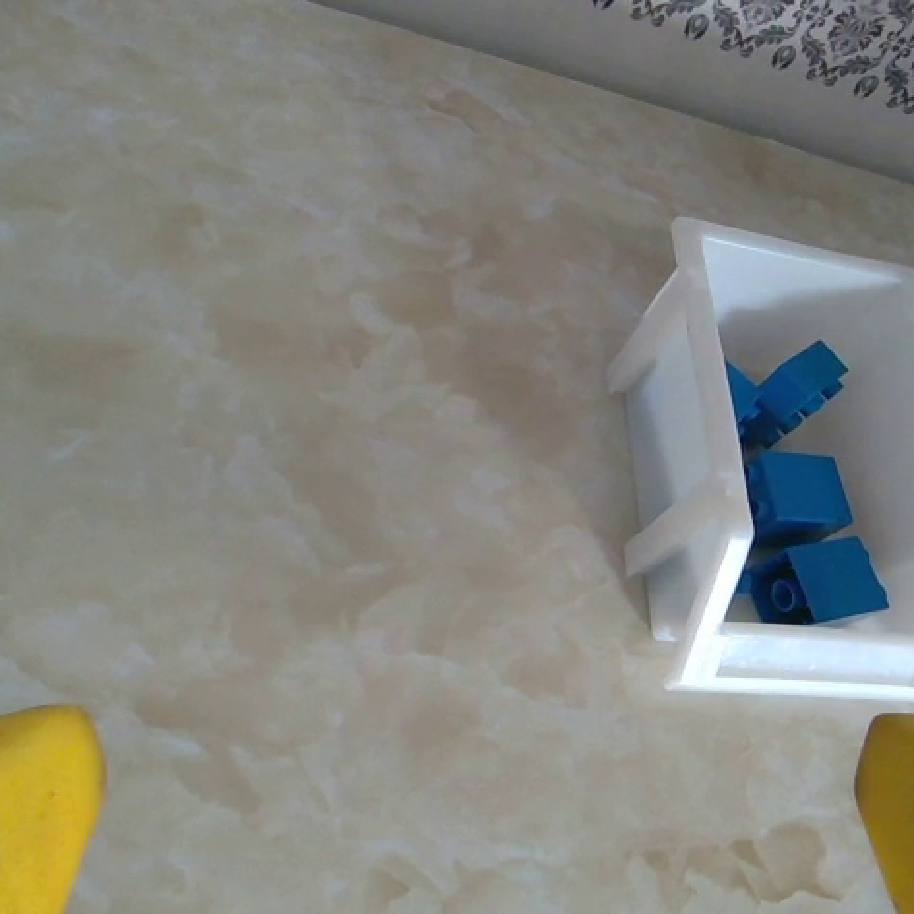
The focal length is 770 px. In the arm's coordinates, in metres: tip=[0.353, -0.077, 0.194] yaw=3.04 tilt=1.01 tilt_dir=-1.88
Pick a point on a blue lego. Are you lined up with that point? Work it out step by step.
Blue lego: at (798, 498)
Going straight down, the gripper lands at: (305, 842)
Gap right in the image ≈ 0.185 m
Gap up in the image ≈ 0.131 m
Image right, in the arm's axes = (cos(yaw), sin(yaw)) = (cos(3.04), sin(3.04)) = (-0.995, 0.101)
Image up, in the arm's axes = (-sin(yaw), cos(yaw)) = (-0.101, -0.995)
Move = gap right × image right + gap up × image up = 0.185 × (-0.995, 0.101) + 0.131 × (-0.101, -0.995) = (-0.197, -0.112) m
Goal = tip + move = (0.353, -0.077) + (-0.197, -0.112) = (0.156, -0.189) m
Distance to move = √((-0.197)² + (-0.112)²) = 0.227 m
Lined up (within 0.02 m)? 0.227 ≥ 0.02, so no
